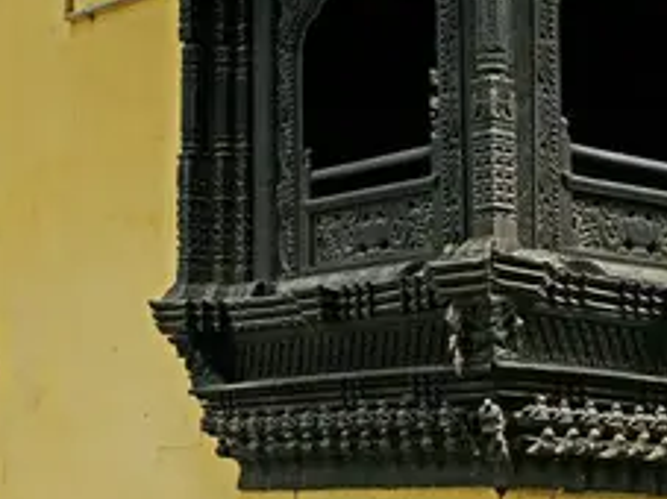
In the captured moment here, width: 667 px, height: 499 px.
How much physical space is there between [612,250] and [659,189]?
314mm

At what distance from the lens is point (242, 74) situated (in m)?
4.25

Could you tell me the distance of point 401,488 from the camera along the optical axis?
3.94 metres

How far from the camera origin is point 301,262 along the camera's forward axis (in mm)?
4081

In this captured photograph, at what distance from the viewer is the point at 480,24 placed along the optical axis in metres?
3.70

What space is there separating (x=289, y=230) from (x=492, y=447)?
68 cm

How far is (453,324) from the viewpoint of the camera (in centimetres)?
365

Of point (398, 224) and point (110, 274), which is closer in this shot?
point (398, 224)

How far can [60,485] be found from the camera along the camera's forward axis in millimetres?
5097

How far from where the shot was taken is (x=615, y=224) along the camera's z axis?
391cm

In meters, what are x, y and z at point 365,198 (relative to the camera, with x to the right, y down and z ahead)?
(0.06, -0.09, 3.95)

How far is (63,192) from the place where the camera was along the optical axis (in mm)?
5122

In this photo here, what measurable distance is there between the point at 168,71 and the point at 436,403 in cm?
126

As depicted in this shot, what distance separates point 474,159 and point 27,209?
6.14 feet

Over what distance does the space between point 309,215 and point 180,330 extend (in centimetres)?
36

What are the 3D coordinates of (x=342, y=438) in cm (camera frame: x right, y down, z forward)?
(2, 34, 396)

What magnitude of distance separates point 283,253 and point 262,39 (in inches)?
16.9

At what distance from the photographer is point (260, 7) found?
424 cm

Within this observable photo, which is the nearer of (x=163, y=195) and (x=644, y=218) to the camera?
(x=644, y=218)

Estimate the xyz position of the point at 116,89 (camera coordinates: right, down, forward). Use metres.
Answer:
(-0.49, -0.36, 4.91)

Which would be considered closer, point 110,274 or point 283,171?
point 283,171
